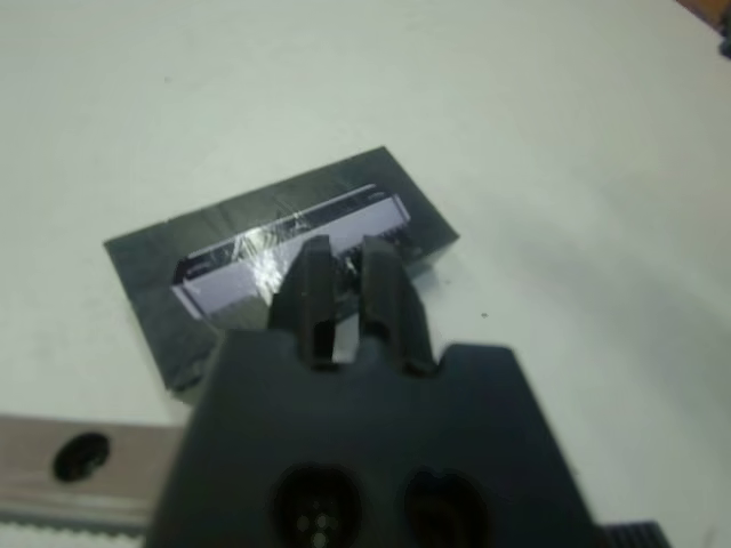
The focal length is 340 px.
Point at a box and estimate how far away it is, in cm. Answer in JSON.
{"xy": [201, 273], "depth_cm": 10.4}
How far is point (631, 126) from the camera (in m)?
0.251
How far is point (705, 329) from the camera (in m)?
0.165
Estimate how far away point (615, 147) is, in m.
0.230
